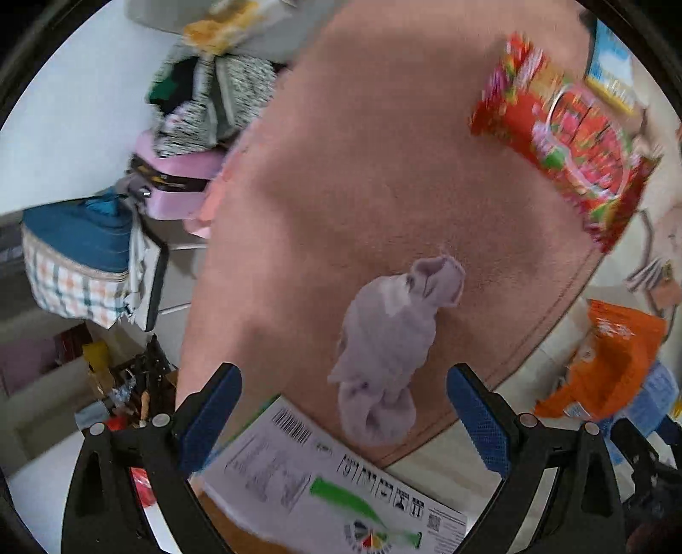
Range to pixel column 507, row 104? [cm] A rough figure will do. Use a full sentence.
From the viewpoint of this photo, pixel column 507, row 104 is 7 centimetres away.
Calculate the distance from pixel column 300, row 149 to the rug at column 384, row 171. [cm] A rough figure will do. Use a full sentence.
The estimated distance from the rug at column 384, row 171 to pixel column 300, row 149 is 5 centimetres.
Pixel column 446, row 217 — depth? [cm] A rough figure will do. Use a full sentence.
Measured from the camera, pixel column 446, row 217 is 12 centimetres away.
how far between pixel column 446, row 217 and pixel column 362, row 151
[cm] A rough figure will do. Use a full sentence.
Measured point to point, pixel column 446, row 217 and pixel column 362, row 151 are 6 centimetres apart.
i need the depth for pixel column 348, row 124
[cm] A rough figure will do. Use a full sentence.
The image puts pixel column 348, row 124 at a depth of 13 centimetres.
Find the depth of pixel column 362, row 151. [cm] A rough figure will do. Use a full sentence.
Pixel column 362, row 151 appears at a camera distance of 13 centimetres.
